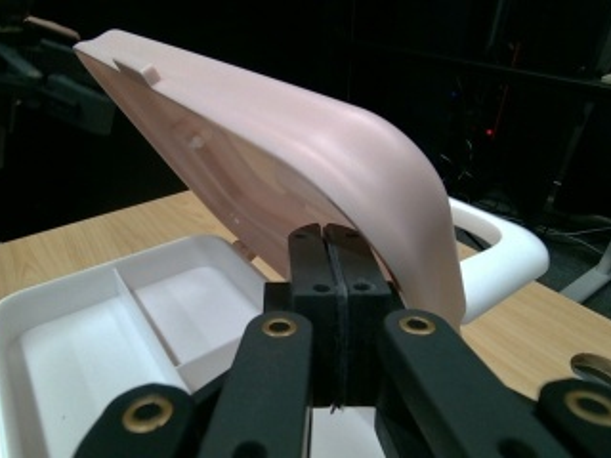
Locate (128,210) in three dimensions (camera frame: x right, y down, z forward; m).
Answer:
(-0.259, -0.027, 0.599)

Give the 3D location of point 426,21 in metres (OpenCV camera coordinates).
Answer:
(0.437, -0.750, 1.511)

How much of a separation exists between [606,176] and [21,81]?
7.202 ft

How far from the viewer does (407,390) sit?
61mm

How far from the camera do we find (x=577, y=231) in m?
1.808

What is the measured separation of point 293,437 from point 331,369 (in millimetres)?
33

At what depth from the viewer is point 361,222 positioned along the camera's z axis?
8.3 cm

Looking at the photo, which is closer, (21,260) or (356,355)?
(356,355)

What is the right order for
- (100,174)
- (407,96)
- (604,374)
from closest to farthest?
1. (604,374)
2. (100,174)
3. (407,96)

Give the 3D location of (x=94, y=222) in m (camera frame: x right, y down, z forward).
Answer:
(-0.296, -0.009, 0.570)

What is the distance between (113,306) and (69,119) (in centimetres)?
12.4

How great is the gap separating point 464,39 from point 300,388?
1671mm

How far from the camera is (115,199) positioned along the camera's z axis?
43.71 inches

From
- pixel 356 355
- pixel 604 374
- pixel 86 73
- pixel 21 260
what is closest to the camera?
pixel 356 355

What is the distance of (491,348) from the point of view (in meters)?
0.402

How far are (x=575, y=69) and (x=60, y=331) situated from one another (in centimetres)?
175.4

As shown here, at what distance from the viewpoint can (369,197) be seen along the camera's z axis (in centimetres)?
8.4

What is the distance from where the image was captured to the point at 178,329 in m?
0.262

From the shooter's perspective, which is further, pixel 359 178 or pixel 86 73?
pixel 86 73

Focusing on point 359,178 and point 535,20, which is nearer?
point 359,178

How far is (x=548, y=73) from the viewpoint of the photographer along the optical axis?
1.059 meters

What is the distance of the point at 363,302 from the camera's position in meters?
0.078

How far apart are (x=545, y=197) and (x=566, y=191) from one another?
0.906 feet
